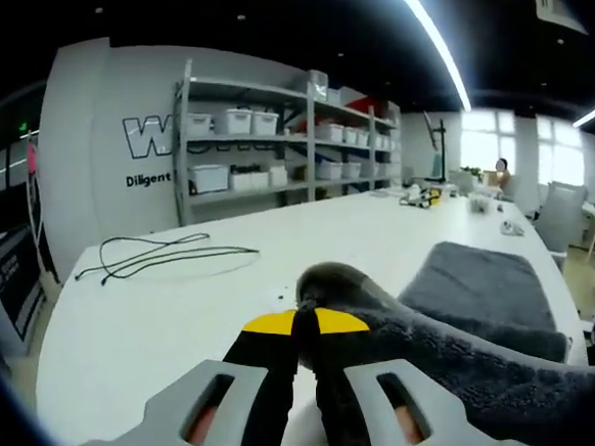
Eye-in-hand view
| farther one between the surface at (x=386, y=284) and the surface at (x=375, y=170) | The surface at (x=375, y=170). |
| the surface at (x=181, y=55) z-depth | 5.7 ft. |
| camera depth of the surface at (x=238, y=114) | 6.0 ft. |
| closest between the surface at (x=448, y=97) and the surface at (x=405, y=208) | The surface at (x=405, y=208). |
